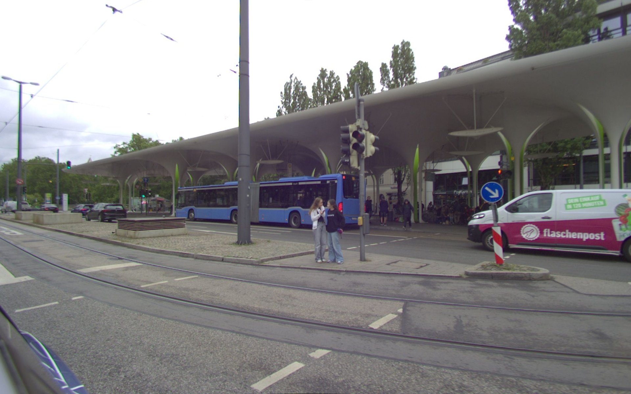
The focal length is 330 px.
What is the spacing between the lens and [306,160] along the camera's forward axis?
124 ft

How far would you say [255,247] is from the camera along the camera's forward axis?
1005cm

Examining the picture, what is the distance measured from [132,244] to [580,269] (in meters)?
12.6

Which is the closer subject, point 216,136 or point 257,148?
point 216,136

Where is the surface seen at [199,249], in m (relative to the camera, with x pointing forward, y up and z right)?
(9.79, -1.55, -3.33)

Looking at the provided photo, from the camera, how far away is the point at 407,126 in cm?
2282

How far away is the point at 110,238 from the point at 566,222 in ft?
51.1

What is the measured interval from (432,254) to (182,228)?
978 cm

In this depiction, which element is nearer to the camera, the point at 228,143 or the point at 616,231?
the point at 616,231

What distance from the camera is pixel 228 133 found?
23.1 metres

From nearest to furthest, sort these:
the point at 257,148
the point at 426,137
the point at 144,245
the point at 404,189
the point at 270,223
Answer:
the point at 144,245, the point at 270,223, the point at 426,137, the point at 257,148, the point at 404,189

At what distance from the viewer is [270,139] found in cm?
2491

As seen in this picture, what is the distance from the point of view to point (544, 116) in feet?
59.3

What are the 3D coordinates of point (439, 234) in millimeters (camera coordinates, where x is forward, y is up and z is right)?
(16419, -1891, 6447)

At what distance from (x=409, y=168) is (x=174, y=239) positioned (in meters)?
19.0

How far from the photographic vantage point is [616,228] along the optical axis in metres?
8.33

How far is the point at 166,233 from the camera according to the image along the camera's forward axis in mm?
13159

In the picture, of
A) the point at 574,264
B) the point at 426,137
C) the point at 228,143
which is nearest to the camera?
the point at 574,264

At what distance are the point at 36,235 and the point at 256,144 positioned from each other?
50.9 feet

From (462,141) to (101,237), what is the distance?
25.7 m

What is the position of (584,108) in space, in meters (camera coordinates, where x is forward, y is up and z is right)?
(14.20, 3.70, 11.88)

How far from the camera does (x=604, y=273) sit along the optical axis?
6786 millimetres
